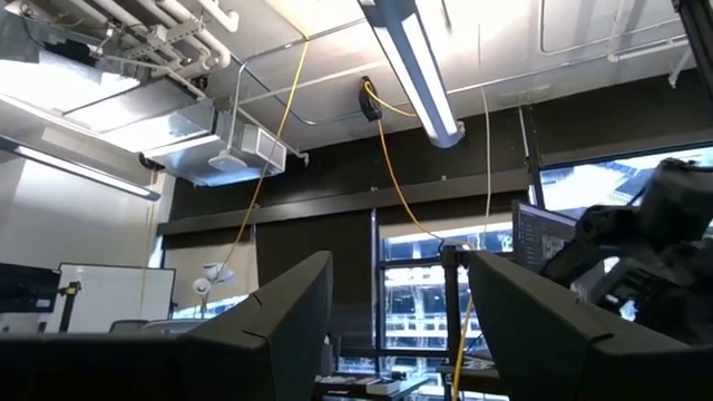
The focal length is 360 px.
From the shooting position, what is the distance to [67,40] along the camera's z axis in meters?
2.048

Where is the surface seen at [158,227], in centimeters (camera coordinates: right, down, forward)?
(-219.6, 25.9, 391.3)

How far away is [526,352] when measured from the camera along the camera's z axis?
0.072 meters

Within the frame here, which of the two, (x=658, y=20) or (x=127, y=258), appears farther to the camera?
(x=127, y=258)

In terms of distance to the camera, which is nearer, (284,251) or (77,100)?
(77,100)

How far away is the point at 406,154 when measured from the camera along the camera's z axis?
3354mm

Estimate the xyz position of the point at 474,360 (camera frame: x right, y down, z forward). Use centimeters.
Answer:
(39.8, 54.6, 125.2)

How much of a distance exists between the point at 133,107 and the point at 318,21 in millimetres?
1448

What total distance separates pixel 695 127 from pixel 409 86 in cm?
232.9

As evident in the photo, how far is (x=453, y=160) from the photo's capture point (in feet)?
10.436

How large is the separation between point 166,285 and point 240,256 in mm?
842

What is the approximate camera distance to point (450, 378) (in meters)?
1.129

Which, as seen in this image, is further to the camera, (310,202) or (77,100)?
(310,202)

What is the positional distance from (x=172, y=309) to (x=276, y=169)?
1.855 metres

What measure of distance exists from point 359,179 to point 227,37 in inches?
63.65

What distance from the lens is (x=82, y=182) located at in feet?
10.823

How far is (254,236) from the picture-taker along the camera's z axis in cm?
365.6

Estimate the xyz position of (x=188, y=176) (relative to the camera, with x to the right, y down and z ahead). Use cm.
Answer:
(-167.9, -27.0, 352.6)

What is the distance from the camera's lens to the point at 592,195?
284.6 centimetres

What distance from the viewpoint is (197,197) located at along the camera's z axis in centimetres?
400.5

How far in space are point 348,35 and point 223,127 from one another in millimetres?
1218
